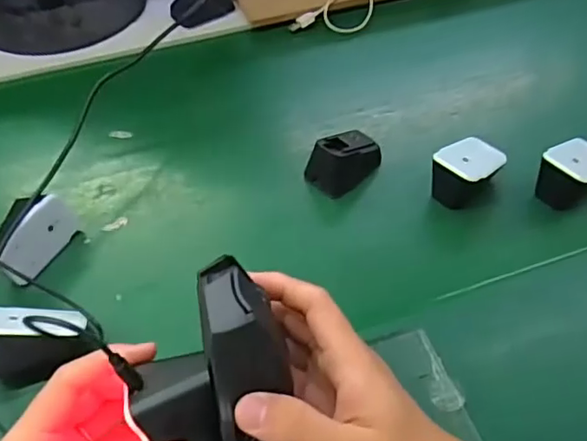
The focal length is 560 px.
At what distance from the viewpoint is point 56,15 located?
0.64m

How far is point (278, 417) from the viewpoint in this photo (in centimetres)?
26.4

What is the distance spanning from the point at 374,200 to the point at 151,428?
29.9cm

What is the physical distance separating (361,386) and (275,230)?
0.22m

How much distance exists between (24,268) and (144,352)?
0.19 m

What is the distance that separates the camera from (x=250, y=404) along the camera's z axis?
0.877ft

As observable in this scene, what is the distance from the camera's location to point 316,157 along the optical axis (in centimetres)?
49.1

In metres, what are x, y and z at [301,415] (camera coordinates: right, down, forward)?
(0.004, 0.091, 0.265)

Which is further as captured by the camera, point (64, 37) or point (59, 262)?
point (64, 37)

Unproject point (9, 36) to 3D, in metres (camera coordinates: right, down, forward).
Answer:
(-0.312, -0.202, 0.636)

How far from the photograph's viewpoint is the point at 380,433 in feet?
0.87

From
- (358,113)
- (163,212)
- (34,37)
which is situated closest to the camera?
(163,212)

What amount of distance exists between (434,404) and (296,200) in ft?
0.71

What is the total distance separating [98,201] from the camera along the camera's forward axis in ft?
1.64

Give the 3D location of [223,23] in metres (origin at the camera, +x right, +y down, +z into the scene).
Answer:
(-0.079, -0.223, 0.645)

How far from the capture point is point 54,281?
17.67 inches

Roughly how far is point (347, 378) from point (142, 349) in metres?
0.11

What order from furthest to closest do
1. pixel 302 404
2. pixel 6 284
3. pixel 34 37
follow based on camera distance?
pixel 34 37
pixel 6 284
pixel 302 404

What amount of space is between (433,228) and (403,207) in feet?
0.11

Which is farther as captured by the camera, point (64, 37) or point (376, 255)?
point (64, 37)

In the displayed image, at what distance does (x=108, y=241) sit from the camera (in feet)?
1.57

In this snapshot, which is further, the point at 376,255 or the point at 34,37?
the point at 34,37

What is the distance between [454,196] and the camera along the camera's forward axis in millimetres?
467
